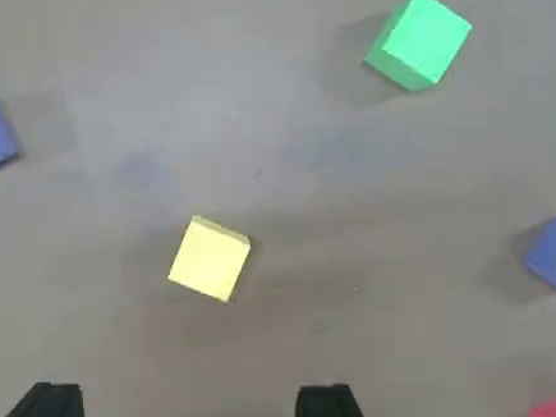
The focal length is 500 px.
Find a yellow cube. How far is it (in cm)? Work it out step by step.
Pixel: (211, 256)
Edges: (197, 290), (223, 227)
Size in pixels = sqrt((223 - 197)^2 + (290 - 227)^2) = 68 px
True size: about 6.5 cm
Depth = focal length * true size / size in pixels = 500 * 6.5 / 68 = 47.8 cm
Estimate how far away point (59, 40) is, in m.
0.495
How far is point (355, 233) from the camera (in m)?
0.530
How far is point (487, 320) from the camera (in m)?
0.547
